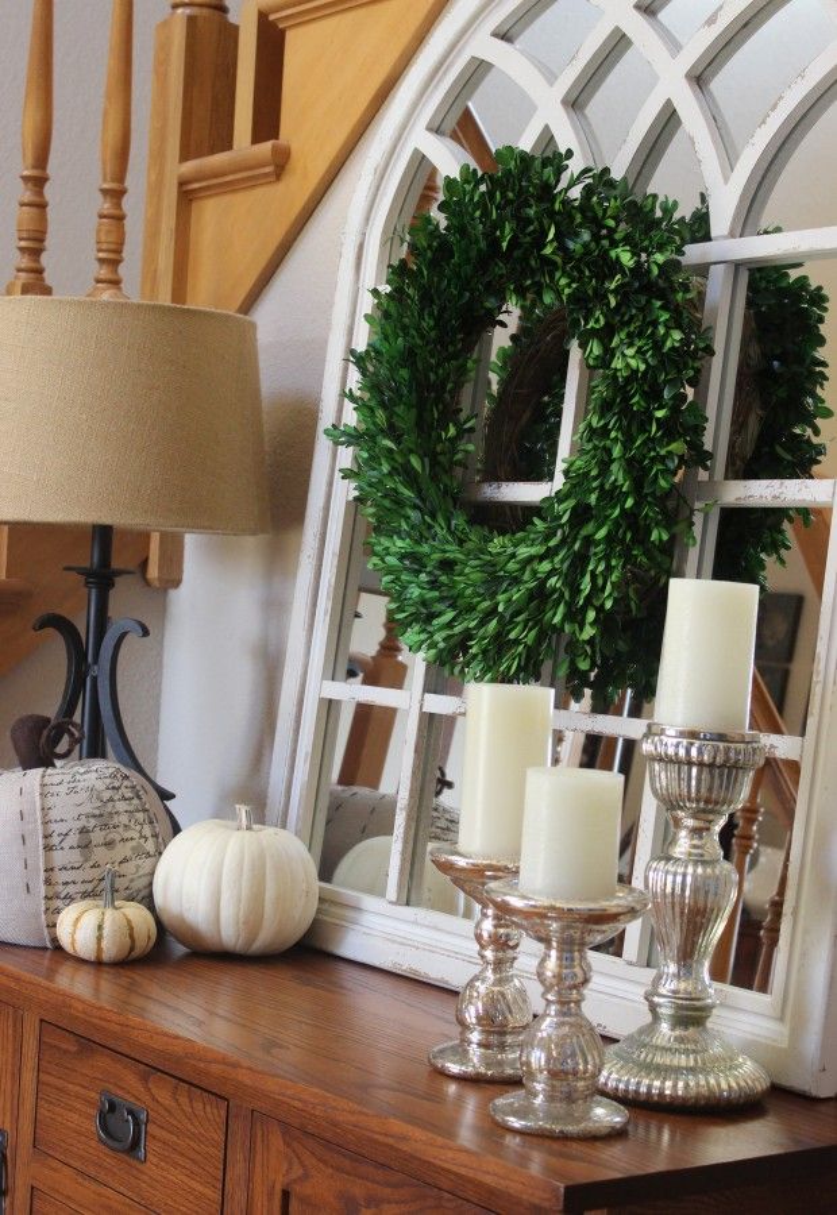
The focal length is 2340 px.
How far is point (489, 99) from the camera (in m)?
2.423
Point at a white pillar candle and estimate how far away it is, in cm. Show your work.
Location: (500, 763)
Edges: (483, 856), (515, 685)
Apparent size = √((515 − 483)² + (856 − 685)²) = 174 px
True size ≈ 14.7 cm
Distance = focal length × true size / apparent size = 2340 × 14.7 / 174 = 197.7 cm
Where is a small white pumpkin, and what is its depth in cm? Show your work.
Location: (236, 887)
Edges: (154, 882), (317, 891)
Apparent size = √((317 − 154)² + (891 − 882)²) = 163 px
True size ≈ 16.1 cm
Distance = focal length × true size / apparent size = 2340 × 16.1 / 163 = 231.1 cm
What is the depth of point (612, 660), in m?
2.218
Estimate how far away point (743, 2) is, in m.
2.159
